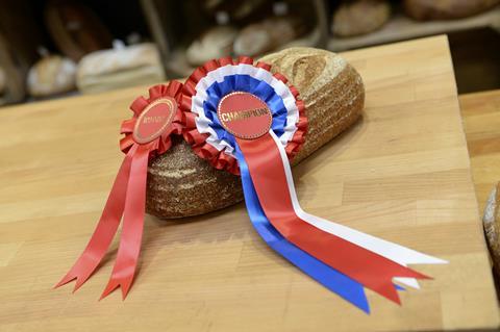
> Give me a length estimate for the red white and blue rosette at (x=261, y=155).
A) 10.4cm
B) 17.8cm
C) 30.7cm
C
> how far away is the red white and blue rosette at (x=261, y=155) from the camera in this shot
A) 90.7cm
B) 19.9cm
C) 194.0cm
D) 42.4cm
A
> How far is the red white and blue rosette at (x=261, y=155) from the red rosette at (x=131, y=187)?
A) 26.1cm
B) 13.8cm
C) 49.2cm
B
